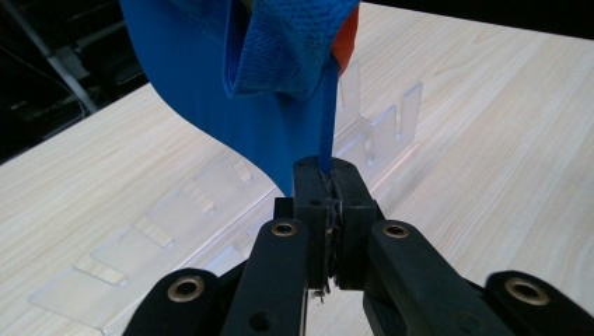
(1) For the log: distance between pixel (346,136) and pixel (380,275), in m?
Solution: approx. 0.246 meters
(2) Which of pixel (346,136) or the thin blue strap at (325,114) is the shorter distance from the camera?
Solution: the thin blue strap at (325,114)
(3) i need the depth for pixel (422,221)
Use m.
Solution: approx. 0.232 meters
